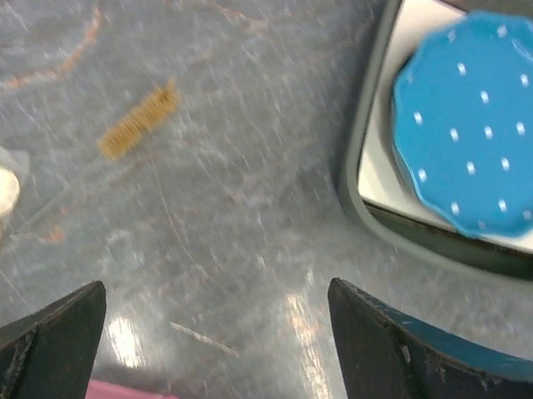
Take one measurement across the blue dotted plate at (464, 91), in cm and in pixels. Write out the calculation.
Real size ≈ 18.5 cm
Edges: (463, 20), (463, 233)
Size in pixels = 233 - 20 = 213 px
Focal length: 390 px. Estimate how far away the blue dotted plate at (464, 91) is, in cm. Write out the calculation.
Depth = focal length × real size / size in pixels = 390 × 18.5 / 213 = 33.9 cm
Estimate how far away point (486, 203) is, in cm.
34.9
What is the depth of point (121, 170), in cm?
36.4
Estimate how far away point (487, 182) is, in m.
0.35
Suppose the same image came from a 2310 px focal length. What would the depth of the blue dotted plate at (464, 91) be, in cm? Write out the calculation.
Depth = focal length × real size / size in pixels = 2310 × 18.5 / 213 = 200.6 cm
